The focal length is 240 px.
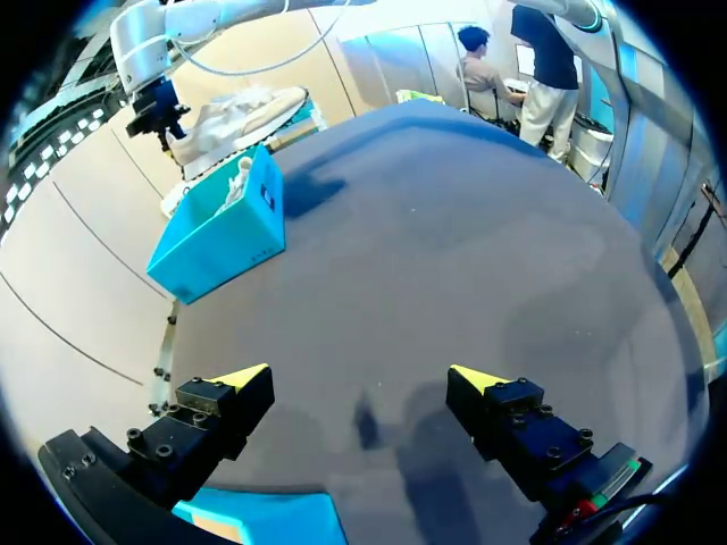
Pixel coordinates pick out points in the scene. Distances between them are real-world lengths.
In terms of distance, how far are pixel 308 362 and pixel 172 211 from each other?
2338mm

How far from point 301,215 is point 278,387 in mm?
355

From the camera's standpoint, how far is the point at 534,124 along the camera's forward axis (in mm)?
1166

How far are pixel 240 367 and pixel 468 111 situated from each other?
2376 millimetres

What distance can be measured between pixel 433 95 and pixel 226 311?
2.29 m

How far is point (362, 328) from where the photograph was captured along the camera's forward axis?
30.4 centimetres

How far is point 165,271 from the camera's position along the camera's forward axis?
0.38 m

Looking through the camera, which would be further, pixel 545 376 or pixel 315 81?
pixel 315 81

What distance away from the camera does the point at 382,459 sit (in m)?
0.20

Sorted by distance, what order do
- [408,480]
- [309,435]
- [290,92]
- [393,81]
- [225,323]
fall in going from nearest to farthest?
[408,480] < [309,435] < [290,92] < [225,323] < [393,81]

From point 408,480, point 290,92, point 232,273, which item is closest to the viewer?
point 408,480

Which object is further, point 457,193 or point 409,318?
point 457,193

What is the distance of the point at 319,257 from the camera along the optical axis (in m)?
0.40

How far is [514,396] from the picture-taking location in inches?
2.57

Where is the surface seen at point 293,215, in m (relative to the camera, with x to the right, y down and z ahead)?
(-0.151, -0.141, 0.510)

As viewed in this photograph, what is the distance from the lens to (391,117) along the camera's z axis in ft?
2.37

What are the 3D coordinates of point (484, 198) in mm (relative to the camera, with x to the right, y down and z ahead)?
(218, -141, 369)

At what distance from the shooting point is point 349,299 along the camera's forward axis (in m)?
0.34

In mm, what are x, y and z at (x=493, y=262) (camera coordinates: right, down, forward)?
(183, -21, 296)

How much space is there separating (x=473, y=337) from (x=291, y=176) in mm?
637

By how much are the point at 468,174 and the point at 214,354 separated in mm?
593

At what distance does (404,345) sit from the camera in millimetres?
274

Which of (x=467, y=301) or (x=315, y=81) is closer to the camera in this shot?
(x=467, y=301)
